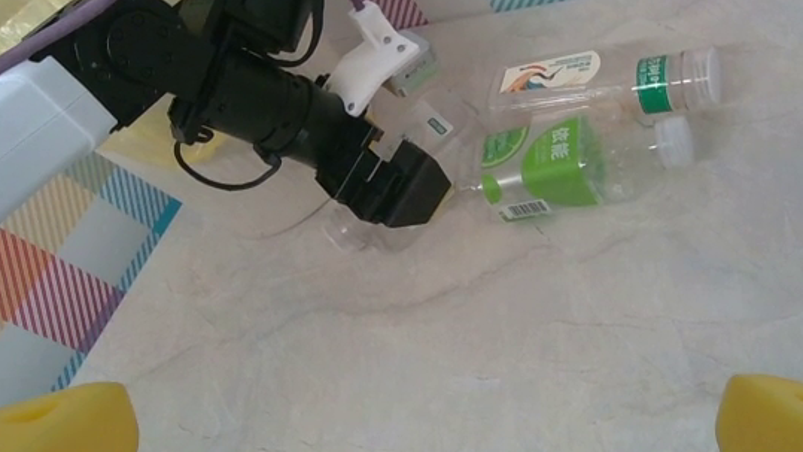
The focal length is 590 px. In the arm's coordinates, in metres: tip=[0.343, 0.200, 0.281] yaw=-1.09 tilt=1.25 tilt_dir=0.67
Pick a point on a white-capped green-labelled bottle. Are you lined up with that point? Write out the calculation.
White-capped green-labelled bottle: pixel (581, 157)
Going straight down, the gripper lands: below the picture
Gap right in the picture ≈ 0.004 m
Gap up in the picture ≈ 0.238 m
Picture right, in the arm's axes = (cos(yaw), sin(yaw)) = (cos(-1.09), sin(-1.09)) = (0.462, -0.887)
Picture up, in the arm's axes = (-sin(yaw), cos(yaw)) = (0.887, 0.462)
Move = gap right × picture right + gap up × picture up = 0.004 × (0.462, -0.887) + 0.238 × (0.887, 0.462) = (0.213, 0.106) m
Target = tip + move = (0.343, 0.200) + (0.213, 0.106) = (0.556, 0.306) m
Length of the move = √(0.213² + 0.106²) = 0.238 m
Lined up (within 0.02 m)? 0.238 ≥ 0.02, so no
